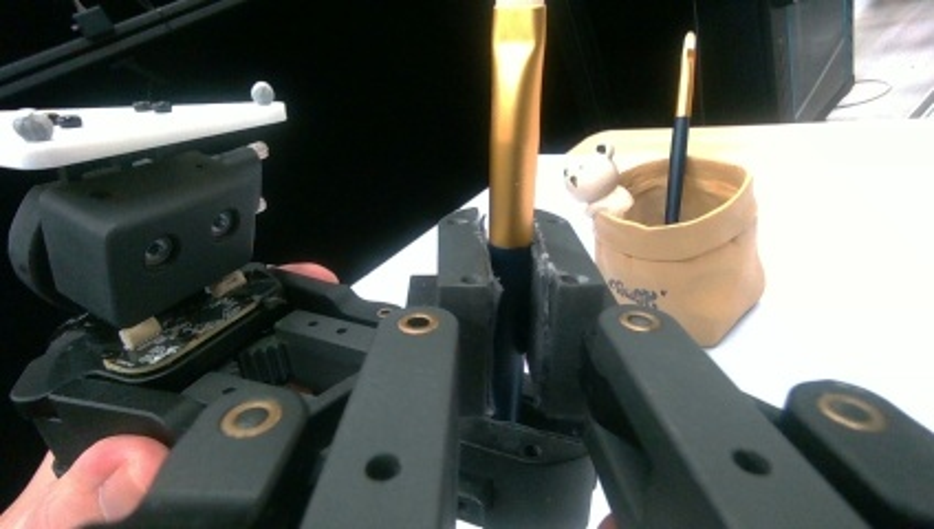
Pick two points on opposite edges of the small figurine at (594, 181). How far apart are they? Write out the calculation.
Actual size ≈ 2.8 cm
Edge pixels: (584, 155), (606, 208)
Size in pixels = √((606 - 584)² + (208 - 155)²) = 57 px
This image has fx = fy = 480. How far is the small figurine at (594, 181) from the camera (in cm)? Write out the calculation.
Depth = focal length × actual size / size in pixels = 480 × 2.8 / 57 = 23.6 cm
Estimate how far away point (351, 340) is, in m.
0.128
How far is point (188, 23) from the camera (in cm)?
80.6
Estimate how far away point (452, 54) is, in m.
1.089
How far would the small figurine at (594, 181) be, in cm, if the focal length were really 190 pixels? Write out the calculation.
Depth = focal length × actual size / size in pixels = 190 × 2.8 / 57 = 9.3 cm
